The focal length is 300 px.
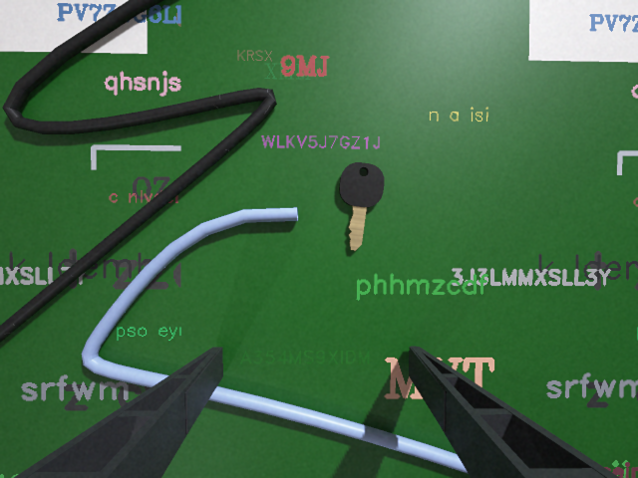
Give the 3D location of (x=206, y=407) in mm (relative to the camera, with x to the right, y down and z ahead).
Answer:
(-49, 74, 129)

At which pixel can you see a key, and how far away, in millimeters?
(360, 195), 126 millimeters

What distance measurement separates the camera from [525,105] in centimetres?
13.0

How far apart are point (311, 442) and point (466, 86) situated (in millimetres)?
171

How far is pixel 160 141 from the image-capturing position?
12.7 cm

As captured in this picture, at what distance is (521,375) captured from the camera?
13.1cm

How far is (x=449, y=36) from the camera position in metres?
0.128

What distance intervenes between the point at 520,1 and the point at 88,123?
19.2 centimetres

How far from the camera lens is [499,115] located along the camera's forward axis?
129mm

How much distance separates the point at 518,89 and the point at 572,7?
43mm

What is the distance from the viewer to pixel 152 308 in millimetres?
128

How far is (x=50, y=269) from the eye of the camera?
0.415 feet

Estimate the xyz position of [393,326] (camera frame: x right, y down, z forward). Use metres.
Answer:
(0.033, 0.038, 0.130)

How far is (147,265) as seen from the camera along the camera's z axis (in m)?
0.123

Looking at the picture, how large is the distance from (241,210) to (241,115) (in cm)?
4.2
